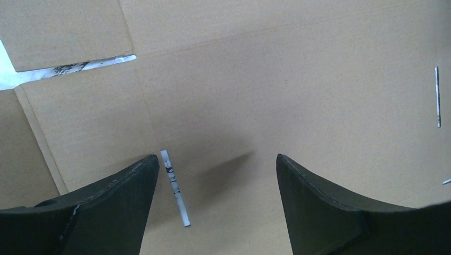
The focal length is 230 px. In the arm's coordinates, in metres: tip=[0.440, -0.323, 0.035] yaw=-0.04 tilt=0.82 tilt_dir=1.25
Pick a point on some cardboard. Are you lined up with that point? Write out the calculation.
Cardboard: at (257, 81)
Going straight down, the gripper lands at: (210, 154)
Gap right in the picture ≈ 0.035 m
Gap up in the picture ≈ 0.052 m
Picture right, in the arm's axes = (cos(yaw), sin(yaw)) = (cos(-0.04), sin(-0.04)) = (0.999, -0.040)
Picture up, in the arm's axes = (-sin(yaw), cos(yaw)) = (0.040, 0.999)
Move = gap right × picture right + gap up × picture up = 0.035 × (0.999, -0.040) + 0.052 × (0.040, 0.999) = (0.037, 0.051) m
Goal = tip + move = (0.440, -0.323) + (0.037, 0.051) = (0.477, -0.272) m
Distance to move = √(0.037² + 0.051²) = 0.063 m
Lined up (within 0.02 m)? 0.063 ≥ 0.02, so no
